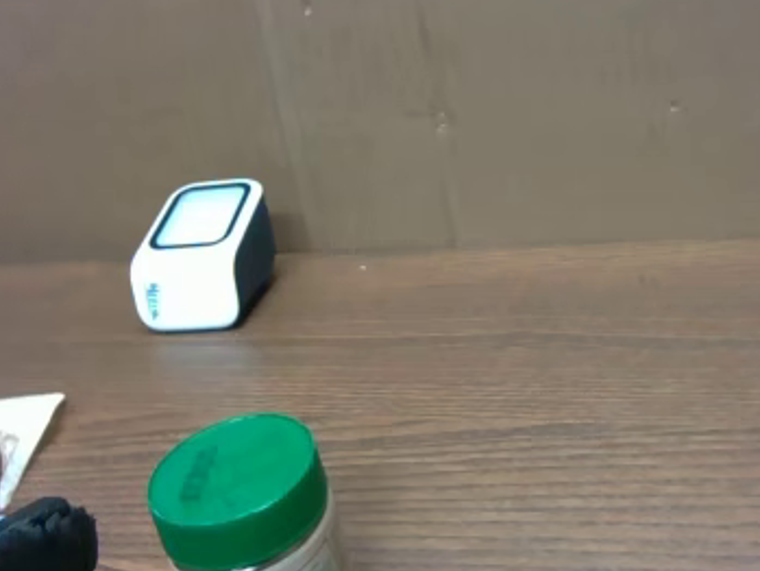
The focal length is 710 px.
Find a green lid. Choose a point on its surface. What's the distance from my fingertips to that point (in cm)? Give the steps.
Where the fingertips would meet: pixel (453, 537), depth ≈ 9.5 cm
Green lid: pixel (236, 487), depth ≈ 26.4 cm
Forward = object depth − fingertip depth = 26.4 − 9.5 = 16.9 cm
Right of the fingertips ≈ -8.2 cm
Down from the fingertips ≈ 4.3 cm
Straight-line distance = √(forward² + right² + down²) = √(16.9² + (-8.2)² + 4.3²) = 19.3 cm
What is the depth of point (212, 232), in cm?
57.6
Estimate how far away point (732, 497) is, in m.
0.340
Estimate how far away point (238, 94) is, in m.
0.647
